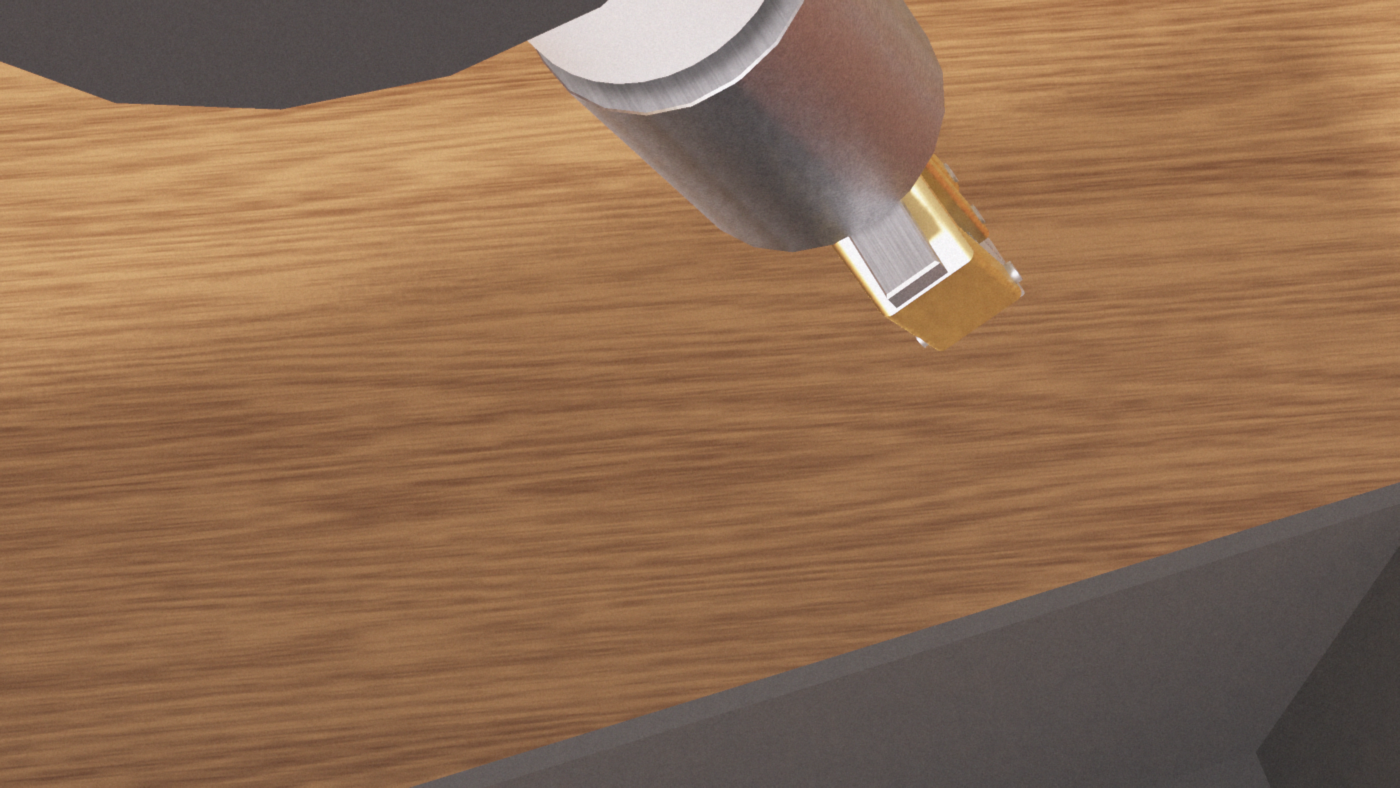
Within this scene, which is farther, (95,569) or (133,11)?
(95,569)

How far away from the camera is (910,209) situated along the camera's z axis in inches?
21.36

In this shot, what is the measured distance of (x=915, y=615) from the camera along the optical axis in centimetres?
75.0

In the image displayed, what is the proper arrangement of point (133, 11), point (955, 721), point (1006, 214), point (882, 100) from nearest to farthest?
point (133, 11) → point (882, 100) → point (955, 721) → point (1006, 214)

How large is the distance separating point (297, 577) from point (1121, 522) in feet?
0.679

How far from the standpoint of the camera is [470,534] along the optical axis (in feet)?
2.473

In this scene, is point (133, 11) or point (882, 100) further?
point (882, 100)

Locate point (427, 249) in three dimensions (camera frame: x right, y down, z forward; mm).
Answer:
(-71, -38, 786)

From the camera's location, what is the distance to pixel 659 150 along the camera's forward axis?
49.8 cm

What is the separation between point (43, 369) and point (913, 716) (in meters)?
0.275

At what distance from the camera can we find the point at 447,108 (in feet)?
2.635

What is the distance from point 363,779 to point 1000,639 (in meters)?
0.210

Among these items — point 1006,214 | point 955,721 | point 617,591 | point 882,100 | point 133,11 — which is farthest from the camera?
point 1006,214

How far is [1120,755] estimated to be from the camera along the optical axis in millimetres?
692

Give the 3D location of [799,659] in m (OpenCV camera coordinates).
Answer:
(0.025, 0.065, 0.744)

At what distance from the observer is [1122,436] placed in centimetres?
77.2

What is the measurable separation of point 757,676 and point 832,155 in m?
0.259

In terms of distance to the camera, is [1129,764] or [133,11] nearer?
[133,11]

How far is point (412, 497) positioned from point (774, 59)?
30.2 cm

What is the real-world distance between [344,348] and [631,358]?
0.074 metres

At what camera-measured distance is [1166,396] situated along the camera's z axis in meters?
0.777

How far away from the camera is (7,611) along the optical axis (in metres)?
0.740

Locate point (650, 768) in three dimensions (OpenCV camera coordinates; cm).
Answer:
(-0.9, 7.1, 57.6)
